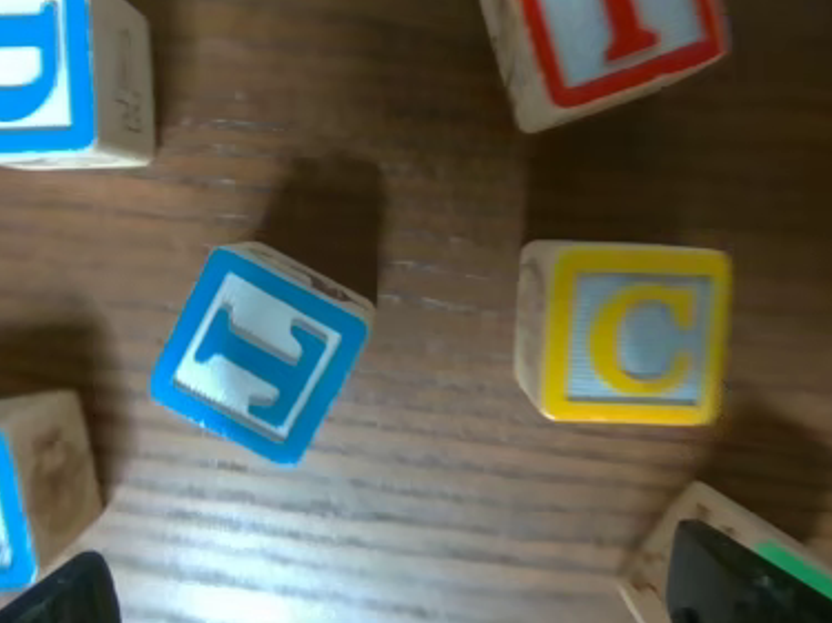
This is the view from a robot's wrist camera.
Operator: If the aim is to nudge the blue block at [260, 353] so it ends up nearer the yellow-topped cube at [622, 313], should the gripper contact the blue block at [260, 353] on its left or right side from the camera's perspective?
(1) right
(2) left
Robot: (2) left
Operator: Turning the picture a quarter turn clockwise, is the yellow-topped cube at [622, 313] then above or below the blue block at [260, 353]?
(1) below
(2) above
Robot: (1) below
